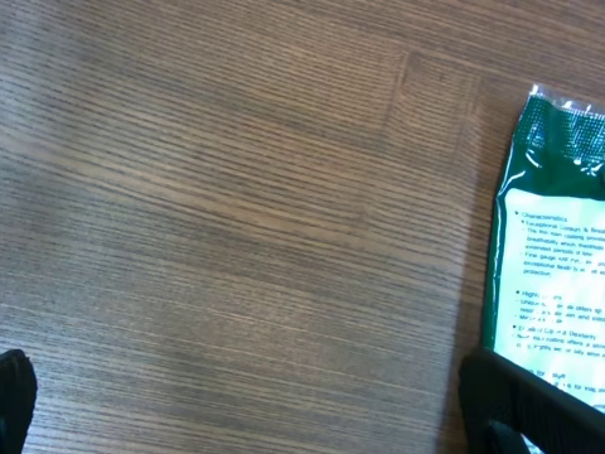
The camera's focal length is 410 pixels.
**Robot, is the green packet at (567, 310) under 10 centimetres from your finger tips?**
no

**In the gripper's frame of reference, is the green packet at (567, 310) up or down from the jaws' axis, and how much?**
down: 3.8 centimetres

